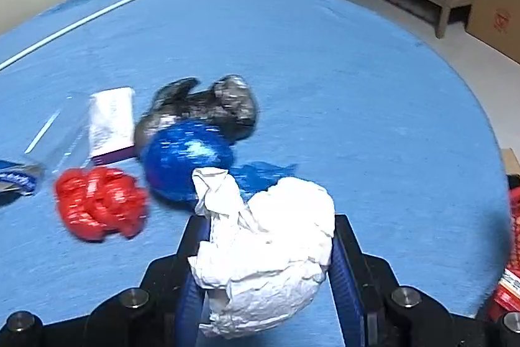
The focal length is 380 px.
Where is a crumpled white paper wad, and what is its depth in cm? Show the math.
Pixel: (265, 254)
Opposite edges: (197, 252), (330, 258)
Apparent size = √((330 - 197)² + (258 - 252)²) = 133 px
True size ≈ 3.6 cm
Depth = focal length · true size / apparent size = 380 · 3.6 / 133 = 10.3 cm
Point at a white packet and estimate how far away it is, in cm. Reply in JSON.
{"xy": [109, 119], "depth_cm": 37.8}
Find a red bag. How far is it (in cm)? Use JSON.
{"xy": [99, 201], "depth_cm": 27.1}
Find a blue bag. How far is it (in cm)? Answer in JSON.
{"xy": [190, 158], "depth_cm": 27.4}
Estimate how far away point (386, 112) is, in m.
0.403
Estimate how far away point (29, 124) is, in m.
0.407
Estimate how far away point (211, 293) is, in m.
0.095
